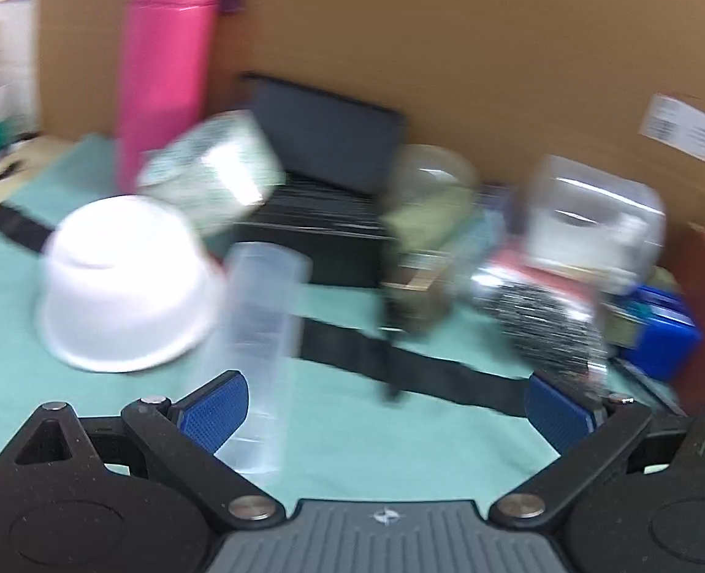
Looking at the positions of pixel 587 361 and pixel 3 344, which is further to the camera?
pixel 587 361

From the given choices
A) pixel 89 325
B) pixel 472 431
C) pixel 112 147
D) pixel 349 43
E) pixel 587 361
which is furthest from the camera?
pixel 112 147

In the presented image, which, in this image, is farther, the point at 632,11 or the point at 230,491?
the point at 632,11

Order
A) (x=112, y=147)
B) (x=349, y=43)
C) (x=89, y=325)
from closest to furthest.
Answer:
(x=89, y=325), (x=349, y=43), (x=112, y=147)

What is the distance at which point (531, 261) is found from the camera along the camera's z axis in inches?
12.28

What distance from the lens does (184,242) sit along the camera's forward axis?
0.786ft

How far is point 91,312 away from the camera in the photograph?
0.20 m

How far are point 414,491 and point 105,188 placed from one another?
1.026ft

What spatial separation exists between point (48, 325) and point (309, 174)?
20.6cm

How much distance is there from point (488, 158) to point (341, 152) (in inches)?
4.56

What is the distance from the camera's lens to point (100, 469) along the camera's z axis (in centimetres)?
6.6

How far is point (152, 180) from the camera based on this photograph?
0.837 ft

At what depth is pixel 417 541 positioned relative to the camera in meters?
0.06

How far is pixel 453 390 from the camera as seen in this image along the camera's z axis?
257 mm

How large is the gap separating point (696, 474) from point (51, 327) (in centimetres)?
26.7

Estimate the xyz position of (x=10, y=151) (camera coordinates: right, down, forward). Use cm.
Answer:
(-34.9, -13.0, 35.0)

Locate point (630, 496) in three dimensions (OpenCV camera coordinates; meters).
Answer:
(0.042, 0.033, 0.056)

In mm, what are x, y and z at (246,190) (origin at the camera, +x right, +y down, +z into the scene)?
(-66, -58, 271)

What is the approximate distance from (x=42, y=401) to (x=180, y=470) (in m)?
0.17

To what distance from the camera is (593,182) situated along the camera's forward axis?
0.28 meters

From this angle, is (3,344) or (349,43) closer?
(3,344)

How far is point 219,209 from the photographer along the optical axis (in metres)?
0.27

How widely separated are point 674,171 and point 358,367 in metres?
0.31
